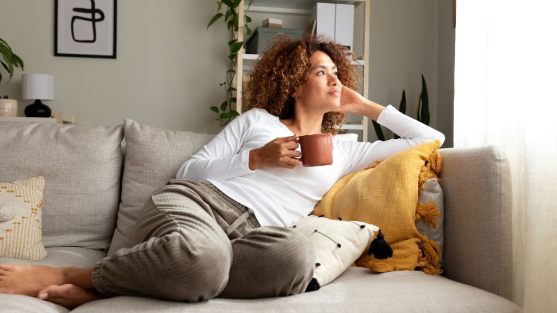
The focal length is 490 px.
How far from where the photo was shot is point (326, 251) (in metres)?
1.35

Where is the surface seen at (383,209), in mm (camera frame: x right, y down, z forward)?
(313, 159, 1479)

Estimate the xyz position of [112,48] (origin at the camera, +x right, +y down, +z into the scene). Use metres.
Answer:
(-1.20, -0.78, 3.59)

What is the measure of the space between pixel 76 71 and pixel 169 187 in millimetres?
2494

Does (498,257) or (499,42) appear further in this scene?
(499,42)

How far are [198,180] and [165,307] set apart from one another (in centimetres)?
66

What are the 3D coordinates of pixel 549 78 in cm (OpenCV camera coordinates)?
(87, -25, 159)

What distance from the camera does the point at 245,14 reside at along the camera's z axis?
3623mm

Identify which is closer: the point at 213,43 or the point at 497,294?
the point at 497,294

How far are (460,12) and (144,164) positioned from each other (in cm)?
150

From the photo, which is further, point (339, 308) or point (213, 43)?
point (213, 43)

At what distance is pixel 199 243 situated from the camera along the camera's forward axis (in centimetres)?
108

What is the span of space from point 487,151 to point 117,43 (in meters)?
2.94

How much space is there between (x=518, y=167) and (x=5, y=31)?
3.44 m

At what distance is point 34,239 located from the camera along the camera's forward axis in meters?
1.58

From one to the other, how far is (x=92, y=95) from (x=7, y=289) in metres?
2.60

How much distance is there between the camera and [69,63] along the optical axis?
3.56 metres

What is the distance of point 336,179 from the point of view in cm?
178

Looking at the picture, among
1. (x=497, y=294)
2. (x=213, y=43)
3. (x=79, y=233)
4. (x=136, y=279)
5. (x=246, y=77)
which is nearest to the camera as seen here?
(x=136, y=279)

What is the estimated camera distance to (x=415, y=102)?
3.71 meters

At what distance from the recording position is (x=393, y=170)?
153cm

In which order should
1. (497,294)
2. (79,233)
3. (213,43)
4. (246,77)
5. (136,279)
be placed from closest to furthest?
1. (136,279)
2. (497,294)
3. (79,233)
4. (246,77)
5. (213,43)

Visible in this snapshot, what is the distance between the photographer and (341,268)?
1.36 metres
